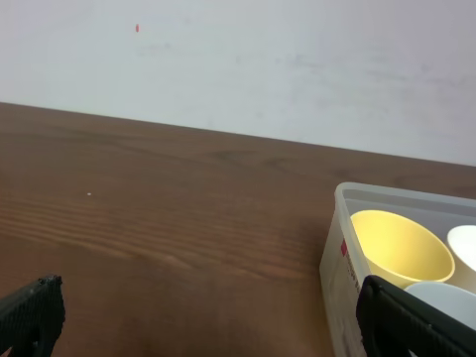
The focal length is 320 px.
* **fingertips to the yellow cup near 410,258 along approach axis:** 13 centimeters
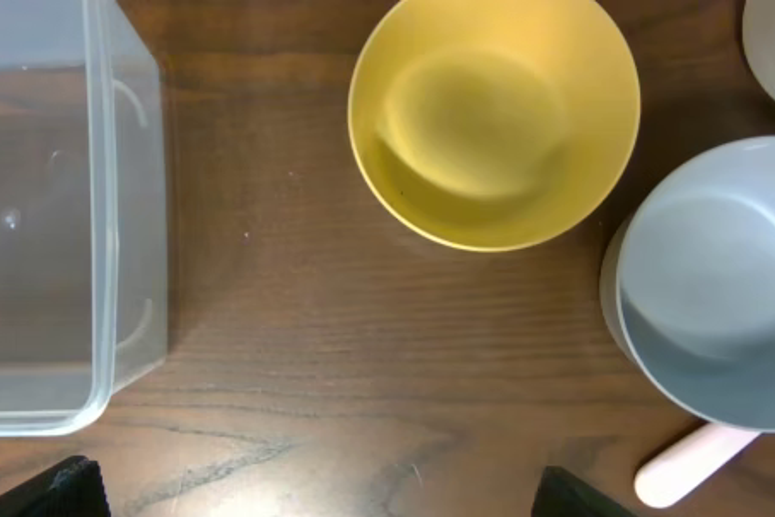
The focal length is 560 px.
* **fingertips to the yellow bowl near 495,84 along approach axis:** 22 centimeters
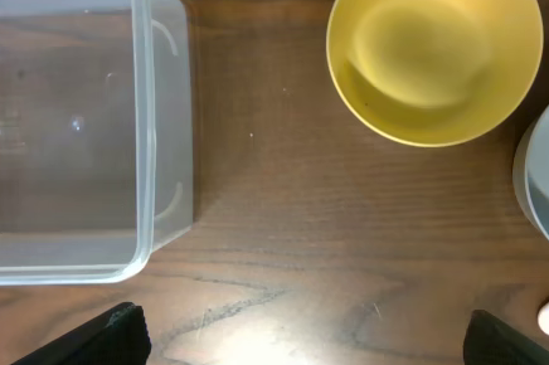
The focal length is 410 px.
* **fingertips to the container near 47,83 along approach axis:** 23 centimeters
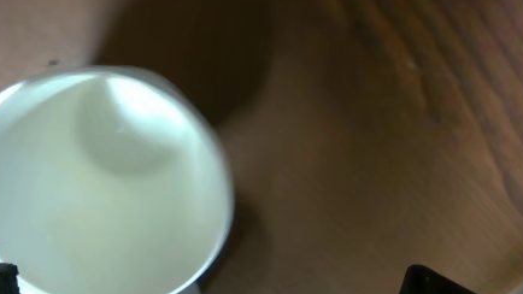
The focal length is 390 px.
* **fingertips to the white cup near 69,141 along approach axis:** 9 centimeters
